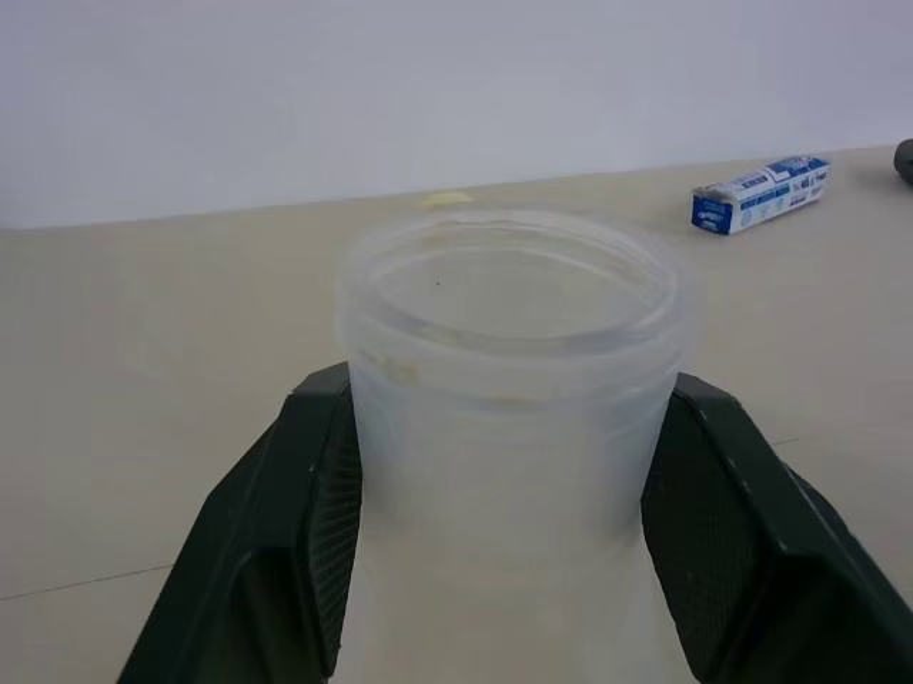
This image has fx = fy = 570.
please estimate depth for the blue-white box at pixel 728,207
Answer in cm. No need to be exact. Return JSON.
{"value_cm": 44}
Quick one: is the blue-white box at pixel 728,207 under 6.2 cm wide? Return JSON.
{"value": true}
